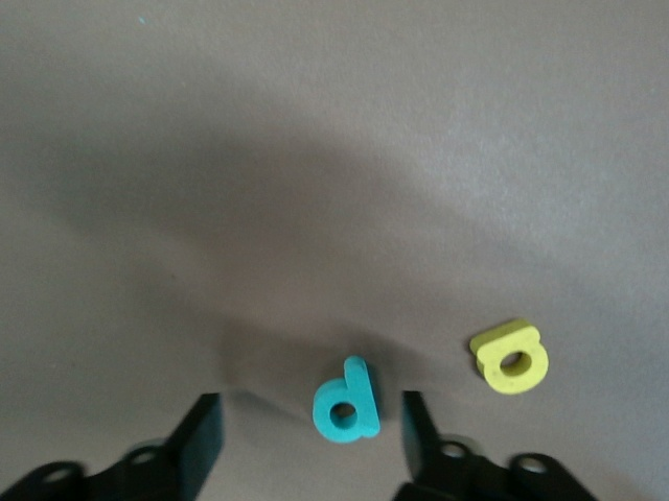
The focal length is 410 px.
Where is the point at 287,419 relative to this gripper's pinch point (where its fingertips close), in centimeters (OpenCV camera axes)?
(-1.0, 0.4, -0.2)

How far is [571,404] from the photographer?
162 mm

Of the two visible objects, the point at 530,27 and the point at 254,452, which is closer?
the point at 530,27

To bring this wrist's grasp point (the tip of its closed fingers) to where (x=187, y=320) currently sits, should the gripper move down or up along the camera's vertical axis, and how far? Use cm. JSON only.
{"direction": "up", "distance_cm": 3.7}

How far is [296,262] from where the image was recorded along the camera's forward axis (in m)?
0.147

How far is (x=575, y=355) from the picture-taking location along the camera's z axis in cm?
15.7

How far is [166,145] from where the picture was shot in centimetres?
13.6

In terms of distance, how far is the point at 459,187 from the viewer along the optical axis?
0.461ft

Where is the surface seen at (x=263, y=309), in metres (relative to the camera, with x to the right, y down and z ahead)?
(-0.027, 0.020, 0.151)

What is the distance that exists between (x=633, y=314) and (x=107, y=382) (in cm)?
20.5

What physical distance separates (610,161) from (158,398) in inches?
7.45

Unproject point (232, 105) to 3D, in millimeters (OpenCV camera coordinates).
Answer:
(-35, -49, 133)

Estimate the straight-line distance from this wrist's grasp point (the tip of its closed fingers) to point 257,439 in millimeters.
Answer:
26

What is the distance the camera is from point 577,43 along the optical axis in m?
0.129

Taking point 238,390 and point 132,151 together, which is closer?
point 132,151

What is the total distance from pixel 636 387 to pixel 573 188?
0.087 meters

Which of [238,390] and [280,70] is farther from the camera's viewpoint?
[238,390]

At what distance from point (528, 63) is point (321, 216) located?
0.277 feet

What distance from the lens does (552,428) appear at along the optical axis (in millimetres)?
165

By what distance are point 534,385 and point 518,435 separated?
2.3 cm

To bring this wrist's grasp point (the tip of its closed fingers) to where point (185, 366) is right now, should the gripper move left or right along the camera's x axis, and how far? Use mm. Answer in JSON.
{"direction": "left", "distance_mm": 49}

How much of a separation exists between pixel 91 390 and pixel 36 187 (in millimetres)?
80

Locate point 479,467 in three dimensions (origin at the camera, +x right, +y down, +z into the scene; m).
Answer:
(0.038, 0.057, 0.108)

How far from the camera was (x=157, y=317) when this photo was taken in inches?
5.95

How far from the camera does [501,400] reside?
161 mm
